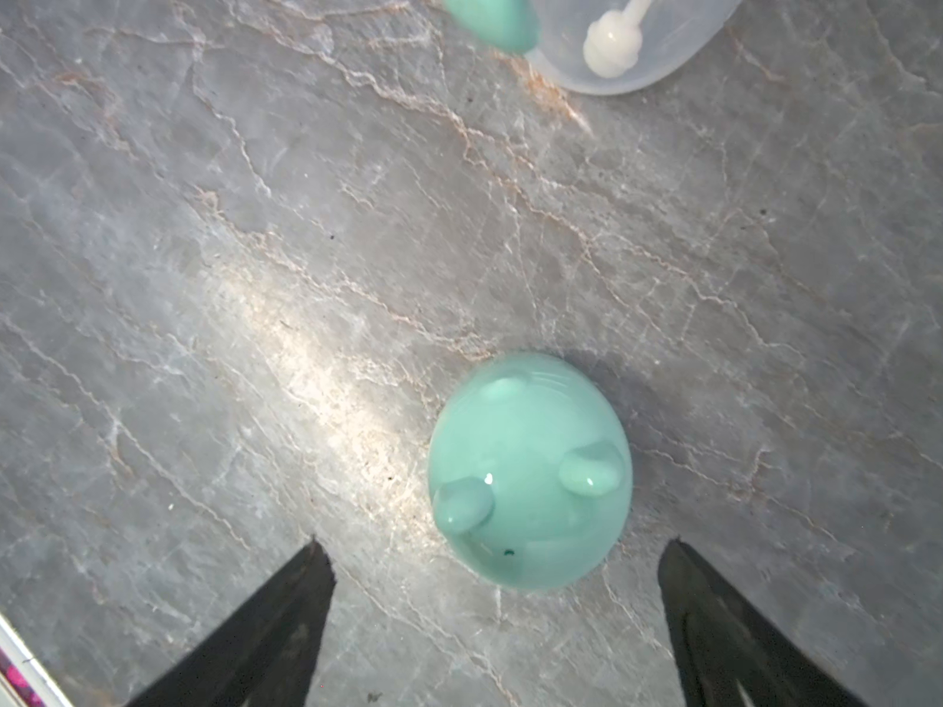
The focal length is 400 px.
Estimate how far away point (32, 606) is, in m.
0.162
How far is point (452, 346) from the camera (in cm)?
15.0
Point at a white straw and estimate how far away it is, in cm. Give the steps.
Position in the image: (611, 39)
Edges: (587, 29), (642, 42)
Size in pixels = √((642 − 587)² + (42 − 29)²) = 57 px
Actual size ≈ 1.9 cm
Distance from the camera = focal length × actual size / size in pixels = 400 × 1.9 / 57 = 13.3 cm
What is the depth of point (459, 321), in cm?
15.0
